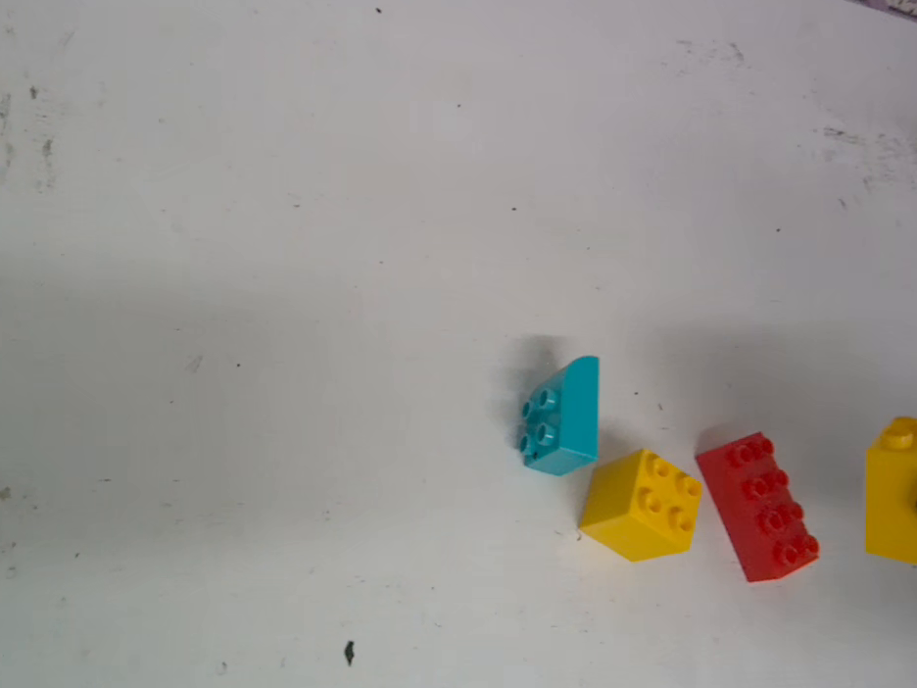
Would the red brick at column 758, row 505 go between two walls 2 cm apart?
Nope

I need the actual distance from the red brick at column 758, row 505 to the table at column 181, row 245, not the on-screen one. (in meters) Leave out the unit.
0.30

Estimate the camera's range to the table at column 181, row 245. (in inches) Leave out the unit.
12

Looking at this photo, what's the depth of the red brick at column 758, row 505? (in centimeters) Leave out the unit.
33

